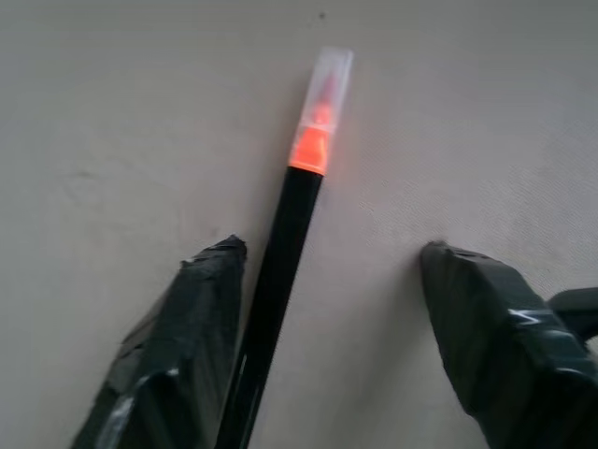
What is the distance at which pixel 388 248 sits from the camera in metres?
0.100

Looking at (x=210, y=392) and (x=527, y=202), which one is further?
(x=527, y=202)

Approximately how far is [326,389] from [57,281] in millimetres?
83

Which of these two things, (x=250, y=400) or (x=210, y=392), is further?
(x=250, y=400)

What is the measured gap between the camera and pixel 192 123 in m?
0.107

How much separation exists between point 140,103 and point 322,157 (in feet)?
0.188

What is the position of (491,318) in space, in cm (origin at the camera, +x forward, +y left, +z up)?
(6.5, -3.5, -1.7)

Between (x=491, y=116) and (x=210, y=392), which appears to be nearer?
(x=210, y=392)

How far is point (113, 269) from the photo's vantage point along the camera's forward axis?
0.350 feet

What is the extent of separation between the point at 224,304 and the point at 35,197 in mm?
73

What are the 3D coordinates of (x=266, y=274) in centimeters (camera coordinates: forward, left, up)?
(9.6, 0.7, -1.3)

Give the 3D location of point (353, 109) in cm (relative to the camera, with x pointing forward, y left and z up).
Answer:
(10.1, -1.6, 3.1)

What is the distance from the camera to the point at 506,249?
3.92 inches

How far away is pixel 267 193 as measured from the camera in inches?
4.05

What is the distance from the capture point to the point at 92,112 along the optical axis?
0.110 metres

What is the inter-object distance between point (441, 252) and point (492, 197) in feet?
0.081

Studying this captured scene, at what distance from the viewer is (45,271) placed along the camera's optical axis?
107mm

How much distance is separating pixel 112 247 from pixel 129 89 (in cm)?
4.7

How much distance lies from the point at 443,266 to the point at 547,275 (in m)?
0.034

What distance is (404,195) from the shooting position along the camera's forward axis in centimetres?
10.1

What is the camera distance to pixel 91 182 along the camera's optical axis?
109mm
